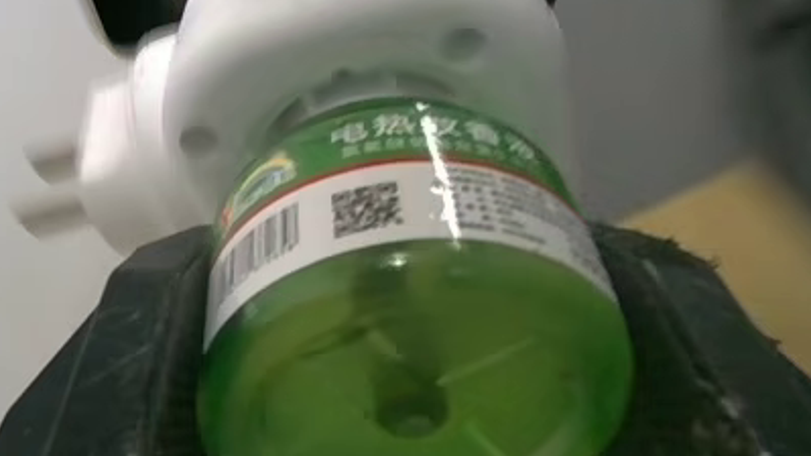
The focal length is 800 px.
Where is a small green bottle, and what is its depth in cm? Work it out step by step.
Position in the image: (419, 365)
Edge pixels: (210, 313), (620, 313)
Apparent span = 620 - 210 = 410 px
Actual span ~ 3.7 cm
Distance = focal length * actual span / apparent span = 800 * 3.7 / 410 = 7.2 cm
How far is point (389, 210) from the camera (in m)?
0.07
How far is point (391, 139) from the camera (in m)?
0.07
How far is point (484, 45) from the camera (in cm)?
9.6
